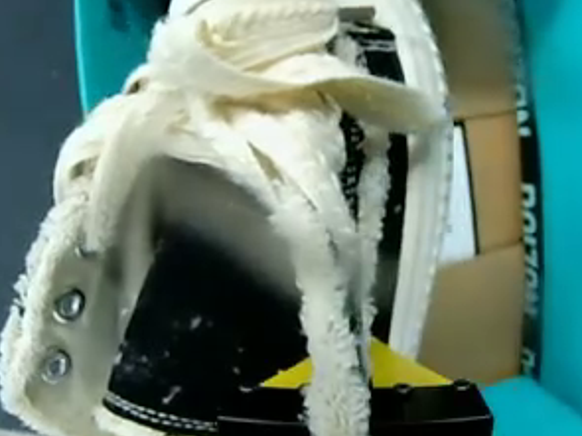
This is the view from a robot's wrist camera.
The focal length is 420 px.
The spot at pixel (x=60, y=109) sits 12 inches from the camera.
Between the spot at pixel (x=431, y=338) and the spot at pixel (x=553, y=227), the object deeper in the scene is the spot at pixel (x=431, y=338).
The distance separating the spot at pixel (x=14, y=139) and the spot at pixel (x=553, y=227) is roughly 18 inches.
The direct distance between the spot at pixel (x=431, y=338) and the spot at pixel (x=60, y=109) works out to 14 inches.
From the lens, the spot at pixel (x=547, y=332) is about 12 inches away.
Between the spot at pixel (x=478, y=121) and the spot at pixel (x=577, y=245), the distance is 5 inches.
